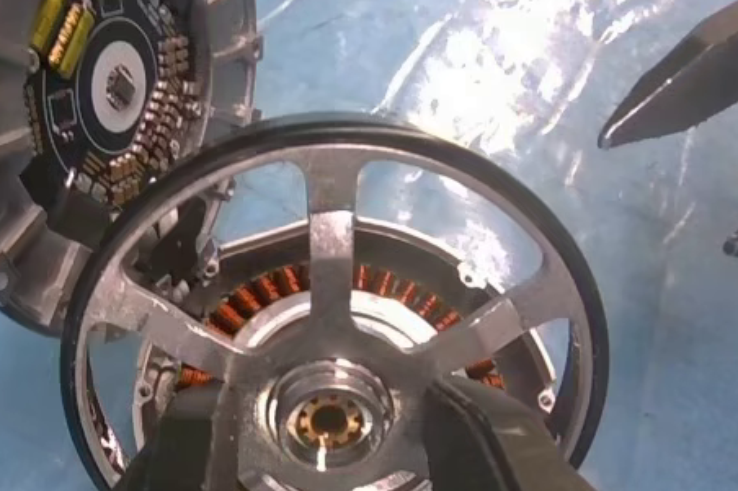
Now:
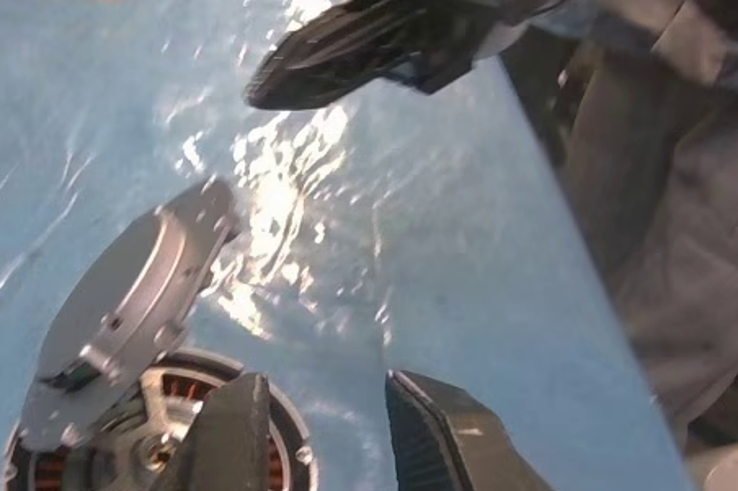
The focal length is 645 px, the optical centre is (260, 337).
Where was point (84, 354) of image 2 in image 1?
moved
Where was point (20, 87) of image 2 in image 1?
out of view
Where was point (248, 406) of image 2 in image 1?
on the gripper
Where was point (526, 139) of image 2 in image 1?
out of view
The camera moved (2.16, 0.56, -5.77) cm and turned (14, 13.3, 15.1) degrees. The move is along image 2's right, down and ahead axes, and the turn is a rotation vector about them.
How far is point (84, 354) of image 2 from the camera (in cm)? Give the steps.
In image 1: it moved, so can't triangulate
Depth ≈ 15.7 cm
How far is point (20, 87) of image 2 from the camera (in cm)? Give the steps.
In image 1: out of view, so can't triangulate
Depth ≈ 39.3 cm
